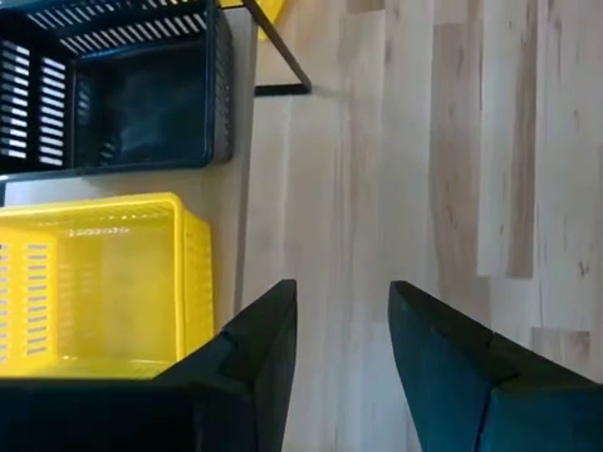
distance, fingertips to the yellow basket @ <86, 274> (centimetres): 25.1
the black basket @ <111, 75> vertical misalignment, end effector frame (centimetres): up by 6.0
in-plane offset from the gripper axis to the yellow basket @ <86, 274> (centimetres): left by 17.4 and down by 7.4
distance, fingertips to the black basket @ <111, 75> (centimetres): 28.2
